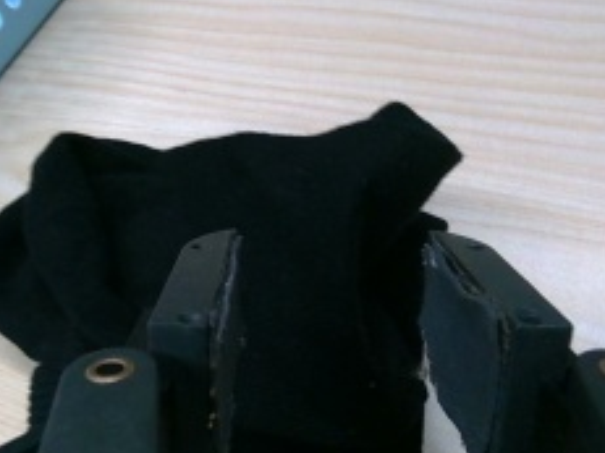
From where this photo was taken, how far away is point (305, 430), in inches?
It's about 5.7 inches away.
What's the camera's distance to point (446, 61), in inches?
Approximately 9.1 inches.
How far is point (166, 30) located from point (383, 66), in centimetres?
Just about 10.6 centimetres.
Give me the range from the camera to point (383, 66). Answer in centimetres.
I'd say 23.6 centimetres.
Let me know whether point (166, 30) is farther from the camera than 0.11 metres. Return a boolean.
true
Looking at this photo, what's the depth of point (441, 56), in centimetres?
23.4 centimetres.
